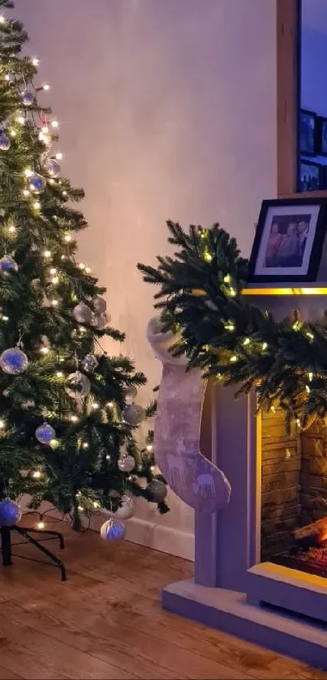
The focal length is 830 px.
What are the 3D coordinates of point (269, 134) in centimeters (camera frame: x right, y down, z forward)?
(36, -70, 279)

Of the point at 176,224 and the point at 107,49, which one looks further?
the point at 107,49

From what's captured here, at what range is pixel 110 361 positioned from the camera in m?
2.93

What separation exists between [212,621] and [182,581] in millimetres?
240

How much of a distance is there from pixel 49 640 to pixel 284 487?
0.85m

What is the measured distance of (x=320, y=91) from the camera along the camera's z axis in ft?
8.55

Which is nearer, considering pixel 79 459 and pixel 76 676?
pixel 76 676

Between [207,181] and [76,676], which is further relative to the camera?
[207,181]

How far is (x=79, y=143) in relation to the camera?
3539 millimetres

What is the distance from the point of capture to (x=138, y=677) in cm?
211

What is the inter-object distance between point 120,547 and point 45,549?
0.38m

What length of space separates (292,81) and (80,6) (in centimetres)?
122

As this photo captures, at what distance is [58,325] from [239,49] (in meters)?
1.15

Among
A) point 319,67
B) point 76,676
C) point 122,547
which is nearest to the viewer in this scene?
point 76,676

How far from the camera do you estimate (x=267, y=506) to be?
2.57 metres

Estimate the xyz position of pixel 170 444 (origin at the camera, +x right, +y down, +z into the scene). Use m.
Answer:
(0.02, 0.32, 2.51)

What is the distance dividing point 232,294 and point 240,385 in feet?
1.15

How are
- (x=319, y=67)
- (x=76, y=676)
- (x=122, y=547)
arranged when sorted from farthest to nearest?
(x=122, y=547) > (x=319, y=67) > (x=76, y=676)

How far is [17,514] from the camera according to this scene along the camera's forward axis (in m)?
2.81

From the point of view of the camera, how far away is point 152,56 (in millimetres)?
3189

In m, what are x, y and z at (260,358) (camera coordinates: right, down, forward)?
(0.25, 0.05, 2.18)

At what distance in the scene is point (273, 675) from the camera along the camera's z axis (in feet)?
6.97

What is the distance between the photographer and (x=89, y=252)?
355 cm
